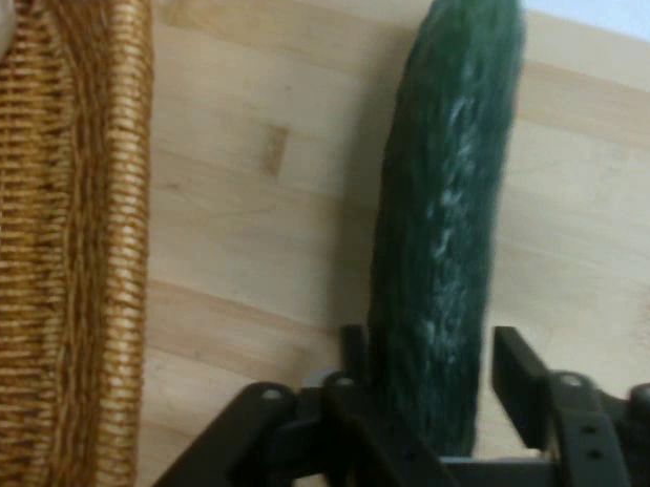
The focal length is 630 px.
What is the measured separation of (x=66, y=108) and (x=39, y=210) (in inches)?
1.57

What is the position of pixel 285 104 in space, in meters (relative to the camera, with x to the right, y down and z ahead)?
(-0.016, -0.056, 0.257)

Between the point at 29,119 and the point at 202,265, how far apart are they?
0.08 m

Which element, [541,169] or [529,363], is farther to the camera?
[541,169]

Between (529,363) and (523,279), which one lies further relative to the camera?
(523,279)

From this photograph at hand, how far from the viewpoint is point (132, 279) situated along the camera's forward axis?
16.6 centimetres

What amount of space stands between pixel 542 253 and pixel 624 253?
0.03m

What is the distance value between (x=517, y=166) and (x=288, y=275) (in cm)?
10.1

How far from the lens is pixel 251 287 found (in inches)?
9.80

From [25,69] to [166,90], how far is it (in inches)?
2.03

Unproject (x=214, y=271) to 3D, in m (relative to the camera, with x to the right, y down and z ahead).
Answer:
(-0.043, 0.011, 0.250)

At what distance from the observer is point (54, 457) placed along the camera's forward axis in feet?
0.73

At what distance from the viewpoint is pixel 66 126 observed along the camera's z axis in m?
0.24

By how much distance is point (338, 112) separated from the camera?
0.841ft

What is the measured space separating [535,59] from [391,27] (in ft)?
0.20

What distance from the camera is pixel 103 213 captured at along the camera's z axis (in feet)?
0.57

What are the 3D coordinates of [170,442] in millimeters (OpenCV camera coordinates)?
(-58, 75, 242)

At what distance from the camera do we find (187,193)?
25.3 centimetres

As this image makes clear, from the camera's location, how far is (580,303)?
246mm

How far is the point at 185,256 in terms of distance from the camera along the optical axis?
9.86 inches
